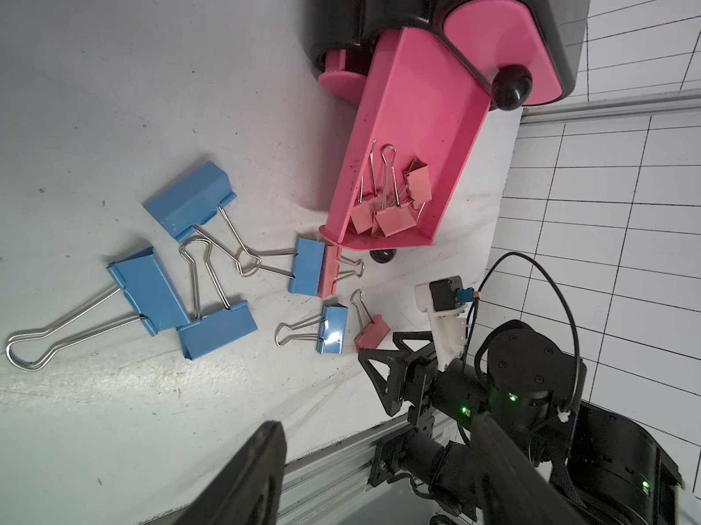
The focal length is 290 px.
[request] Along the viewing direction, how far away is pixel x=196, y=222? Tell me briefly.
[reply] 0.216 meters or so.
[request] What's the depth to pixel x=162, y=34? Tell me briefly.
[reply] 0.189 meters from the camera.
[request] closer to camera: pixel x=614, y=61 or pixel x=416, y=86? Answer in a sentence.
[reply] It's pixel x=416, y=86.
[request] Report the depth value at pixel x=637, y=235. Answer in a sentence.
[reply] The camera is 0.612 meters from pixel x=637, y=235.
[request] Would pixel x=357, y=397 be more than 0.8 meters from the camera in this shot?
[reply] No
